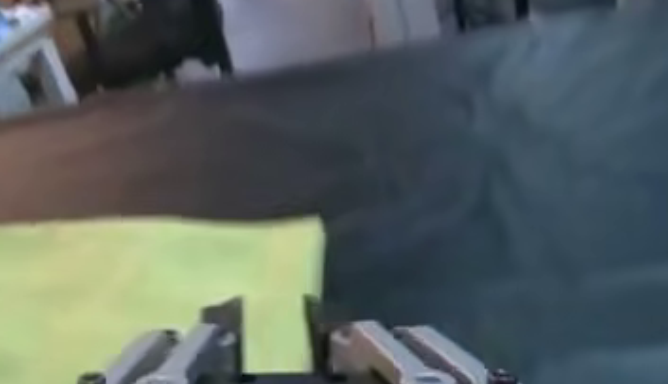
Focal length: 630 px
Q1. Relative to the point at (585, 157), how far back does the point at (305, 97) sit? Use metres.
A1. 0.14

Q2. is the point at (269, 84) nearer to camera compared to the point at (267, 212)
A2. No.

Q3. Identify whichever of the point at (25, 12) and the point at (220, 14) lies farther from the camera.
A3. point at (220, 14)

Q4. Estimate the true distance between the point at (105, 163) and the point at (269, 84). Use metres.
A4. 0.16

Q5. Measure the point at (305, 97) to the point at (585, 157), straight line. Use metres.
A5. 0.22

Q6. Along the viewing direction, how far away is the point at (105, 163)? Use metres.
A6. 0.49

